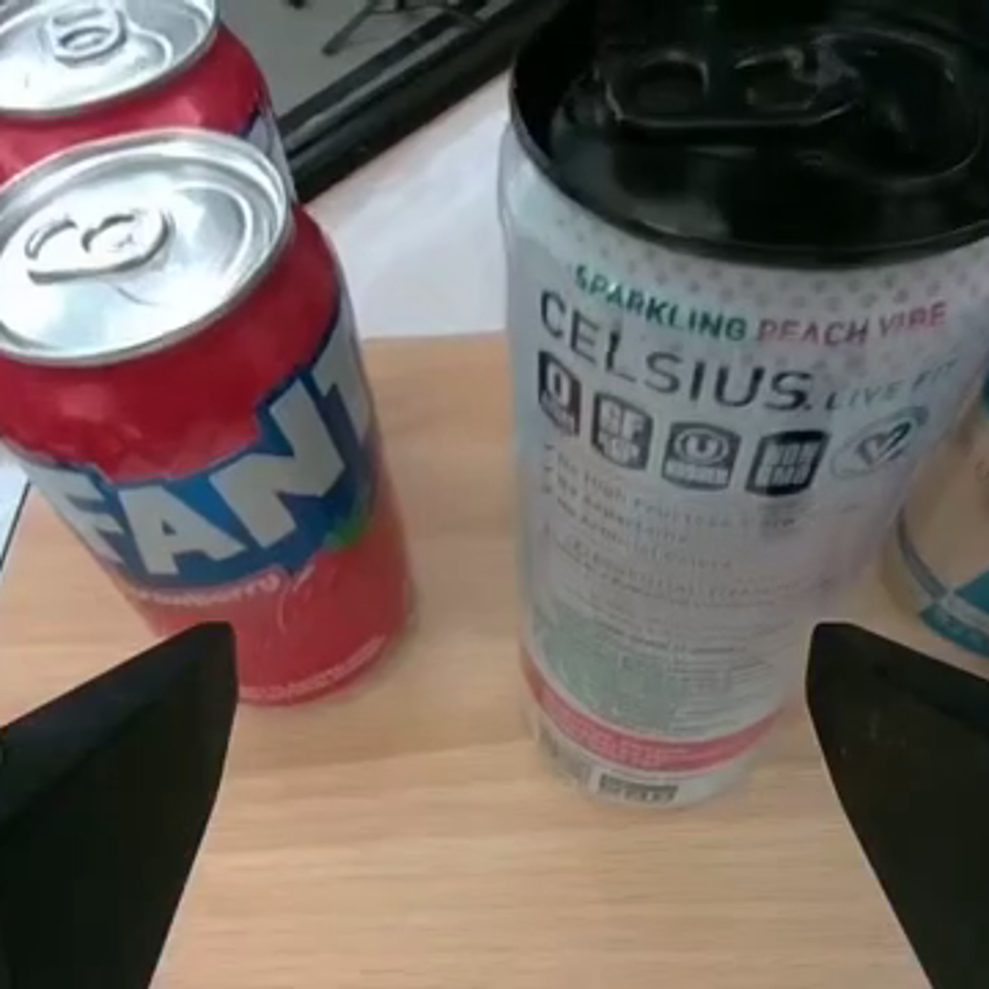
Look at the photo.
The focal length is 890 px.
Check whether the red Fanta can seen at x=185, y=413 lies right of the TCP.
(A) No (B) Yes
(A) No
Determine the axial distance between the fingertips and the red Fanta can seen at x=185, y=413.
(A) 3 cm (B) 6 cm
(A) 3 cm
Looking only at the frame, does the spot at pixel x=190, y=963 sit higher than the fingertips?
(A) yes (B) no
(B) no
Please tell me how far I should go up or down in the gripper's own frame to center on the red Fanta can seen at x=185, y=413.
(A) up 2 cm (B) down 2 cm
(A) up 2 cm
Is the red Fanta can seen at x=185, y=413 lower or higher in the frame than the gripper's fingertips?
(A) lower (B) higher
(B) higher
